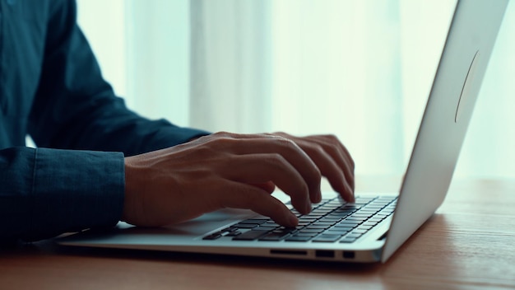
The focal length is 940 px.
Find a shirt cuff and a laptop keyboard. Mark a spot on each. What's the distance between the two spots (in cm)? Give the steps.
Shirt cuff: pixel (75, 191), depth ≈ 67.0 cm
Laptop keyboard: pixel (317, 222), depth ≈ 69.5 cm
Offset in the image plane ≈ 17.6 cm
Depth offset = 69.5 - 67.0 = 2.5 cm
Distance = √(offset in the image plane² + depth offset²) = √(17.6² + 2.5²) = 17.8 cm
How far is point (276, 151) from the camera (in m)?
0.70
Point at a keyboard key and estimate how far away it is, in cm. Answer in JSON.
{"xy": [250, 235], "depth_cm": 64.5}
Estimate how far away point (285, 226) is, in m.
0.67
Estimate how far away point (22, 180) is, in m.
0.66
